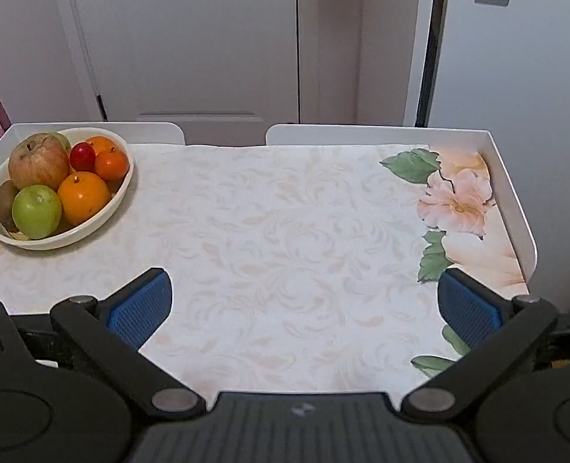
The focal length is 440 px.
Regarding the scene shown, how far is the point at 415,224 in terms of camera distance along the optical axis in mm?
439

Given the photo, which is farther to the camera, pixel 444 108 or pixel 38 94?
pixel 38 94

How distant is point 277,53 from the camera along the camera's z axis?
1.314 m

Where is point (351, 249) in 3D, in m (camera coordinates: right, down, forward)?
(0.065, 0.018, 0.422)

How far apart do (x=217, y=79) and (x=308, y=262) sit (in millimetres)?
1160

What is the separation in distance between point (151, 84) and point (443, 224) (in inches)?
50.77

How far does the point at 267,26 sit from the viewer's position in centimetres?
124.5

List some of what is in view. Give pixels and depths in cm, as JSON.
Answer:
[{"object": "big reddish apple", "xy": [38, 160], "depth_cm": 39.8}, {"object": "red cherry-like fruit", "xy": [82, 156], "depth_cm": 43.5}, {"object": "green apple", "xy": [37, 210], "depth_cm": 37.6}, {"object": "cream bowl", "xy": [117, 198], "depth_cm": 43.2}, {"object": "kiwi", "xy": [4, 197], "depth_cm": 41.3}, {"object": "table", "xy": [296, 220], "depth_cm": 44.8}]

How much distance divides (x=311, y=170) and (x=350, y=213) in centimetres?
7.7

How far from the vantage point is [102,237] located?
17.36 inches

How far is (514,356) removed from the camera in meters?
0.068

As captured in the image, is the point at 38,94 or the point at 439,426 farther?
the point at 38,94

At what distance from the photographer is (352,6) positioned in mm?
1168

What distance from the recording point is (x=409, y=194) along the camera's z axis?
0.467 meters

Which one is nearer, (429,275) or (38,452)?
(38,452)

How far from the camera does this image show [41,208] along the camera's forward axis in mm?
379

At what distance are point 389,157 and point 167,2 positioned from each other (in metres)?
1.062

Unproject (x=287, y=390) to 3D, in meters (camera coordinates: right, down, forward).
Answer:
(0.001, 0.126, 0.329)
